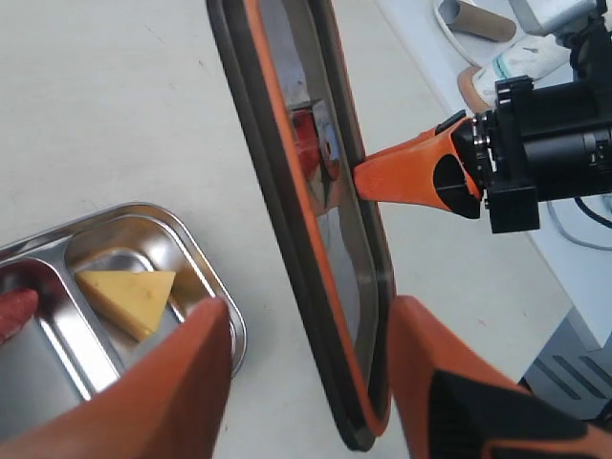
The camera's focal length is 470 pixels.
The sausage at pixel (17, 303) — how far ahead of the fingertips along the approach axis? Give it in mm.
171
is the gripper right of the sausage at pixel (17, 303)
Yep
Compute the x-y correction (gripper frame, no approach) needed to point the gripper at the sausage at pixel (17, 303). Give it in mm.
left 191, then down 97
